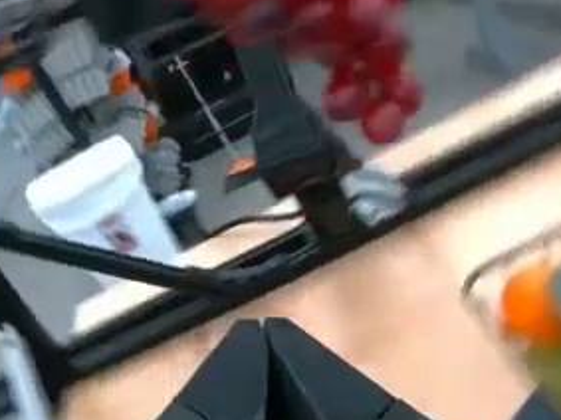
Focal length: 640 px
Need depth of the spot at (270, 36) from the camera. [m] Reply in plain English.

The distance between the lens and the spot at (270, 36) is 0.264 metres.

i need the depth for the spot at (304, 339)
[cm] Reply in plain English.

The z-distance from the camera to the spot at (304, 339) is 9.6 centimetres.

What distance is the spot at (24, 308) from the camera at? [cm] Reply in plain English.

The z-distance from the camera to the spot at (24, 308) is 66.2 centimetres.

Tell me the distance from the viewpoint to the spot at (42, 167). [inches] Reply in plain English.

Seen from the camera, the spot at (42, 167) lies at a depth of 105.7 inches.

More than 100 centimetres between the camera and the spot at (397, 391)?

no

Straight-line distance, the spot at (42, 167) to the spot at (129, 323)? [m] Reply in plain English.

The segment joining the spot at (42, 167) and the spot at (129, 323) has a length of 2.153 metres.

